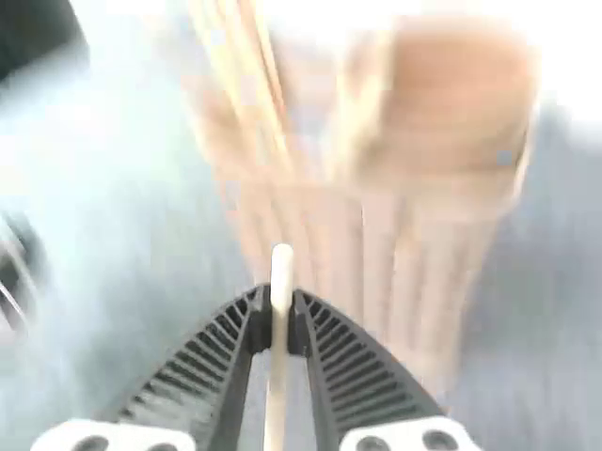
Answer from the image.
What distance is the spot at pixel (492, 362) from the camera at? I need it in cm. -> 28.0 cm from the camera.
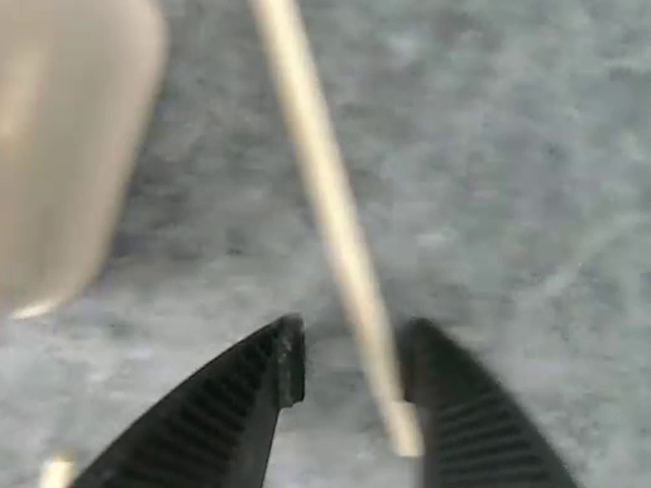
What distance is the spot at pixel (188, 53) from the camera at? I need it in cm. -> 9.8 cm from the camera.
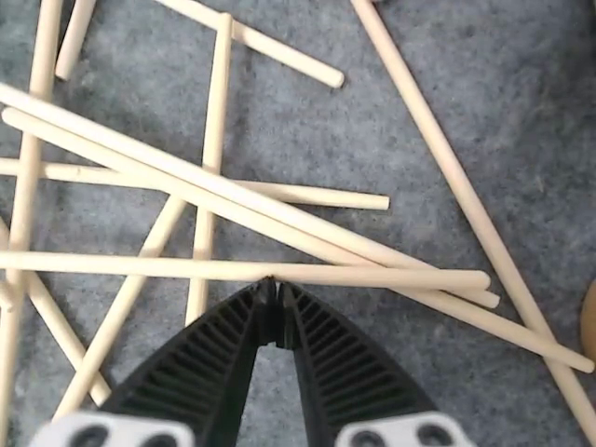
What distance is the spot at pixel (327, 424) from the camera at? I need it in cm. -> 7.9 cm from the camera.
